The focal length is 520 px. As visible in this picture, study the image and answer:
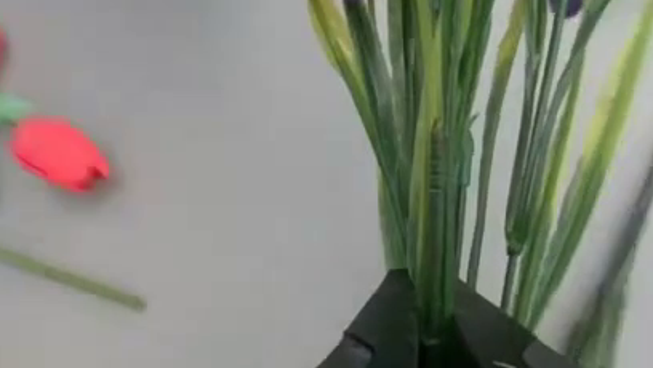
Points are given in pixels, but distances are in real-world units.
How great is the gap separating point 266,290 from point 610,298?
0.559 feet

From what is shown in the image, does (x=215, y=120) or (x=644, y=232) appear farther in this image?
(x=215, y=120)

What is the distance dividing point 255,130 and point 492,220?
5.45 inches

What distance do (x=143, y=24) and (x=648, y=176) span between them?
305 millimetres

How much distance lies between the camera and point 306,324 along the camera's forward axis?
0.253 metres

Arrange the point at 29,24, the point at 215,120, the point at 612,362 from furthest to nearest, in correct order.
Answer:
the point at 29,24, the point at 215,120, the point at 612,362

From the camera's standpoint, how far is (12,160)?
306mm

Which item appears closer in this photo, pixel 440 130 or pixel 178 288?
pixel 440 130

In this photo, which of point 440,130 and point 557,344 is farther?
point 557,344

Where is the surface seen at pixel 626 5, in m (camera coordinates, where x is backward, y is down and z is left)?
(-0.297, -0.108, -0.182)

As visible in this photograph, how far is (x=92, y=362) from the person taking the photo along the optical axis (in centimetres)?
26.0

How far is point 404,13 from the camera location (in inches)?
3.79

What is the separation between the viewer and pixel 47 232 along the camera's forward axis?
0.945 feet

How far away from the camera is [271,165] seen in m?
0.286

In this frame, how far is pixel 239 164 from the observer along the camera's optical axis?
0.948 ft

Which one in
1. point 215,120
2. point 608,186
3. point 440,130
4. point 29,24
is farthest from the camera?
point 29,24

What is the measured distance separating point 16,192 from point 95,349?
10.1cm

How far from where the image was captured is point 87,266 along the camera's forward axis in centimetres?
27.9

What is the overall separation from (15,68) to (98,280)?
0.145m

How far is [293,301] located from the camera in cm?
25.8

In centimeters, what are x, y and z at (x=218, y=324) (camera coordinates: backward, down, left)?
(-25.8, 6.9, 5.2)

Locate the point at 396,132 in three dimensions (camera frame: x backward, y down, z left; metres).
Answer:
(-0.104, -0.010, -0.014)

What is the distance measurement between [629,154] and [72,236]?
0.301m
